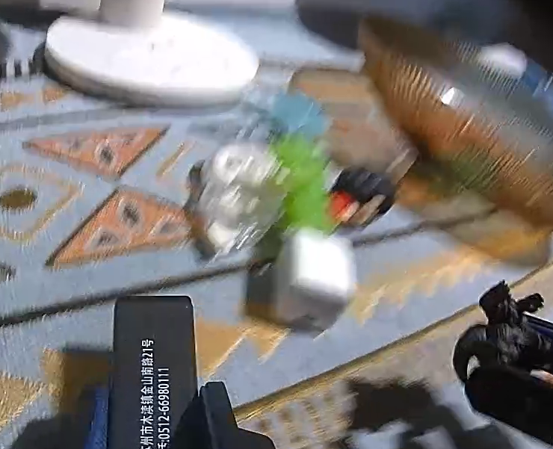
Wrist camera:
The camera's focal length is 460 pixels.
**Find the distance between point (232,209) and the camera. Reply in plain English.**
Measured from the camera, point (232,209) is 0.206 m away.

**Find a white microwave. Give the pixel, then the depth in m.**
I don't see any white microwave in this image.

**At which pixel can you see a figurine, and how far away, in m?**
(501,311), 0.149 m

